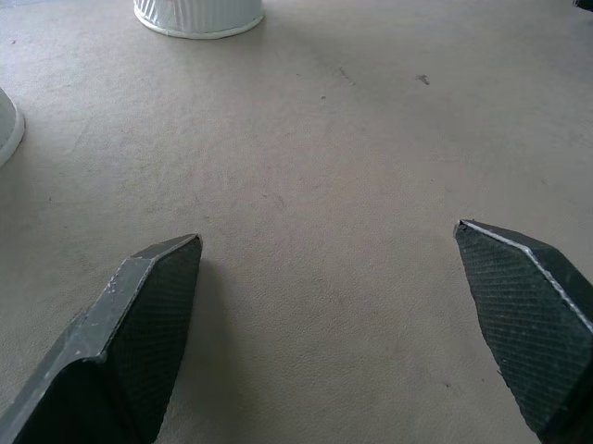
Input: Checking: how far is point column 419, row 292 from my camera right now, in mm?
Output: Estimated at 103 millimetres.
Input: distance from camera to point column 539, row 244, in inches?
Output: It's 2.9 inches away.
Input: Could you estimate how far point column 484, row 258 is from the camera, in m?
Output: About 0.087 metres from the camera.
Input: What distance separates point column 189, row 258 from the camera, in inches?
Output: I'd estimate 3.7 inches.
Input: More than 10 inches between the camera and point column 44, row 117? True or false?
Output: False.
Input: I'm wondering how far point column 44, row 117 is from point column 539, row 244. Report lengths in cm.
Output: roughly 16.3 centimetres
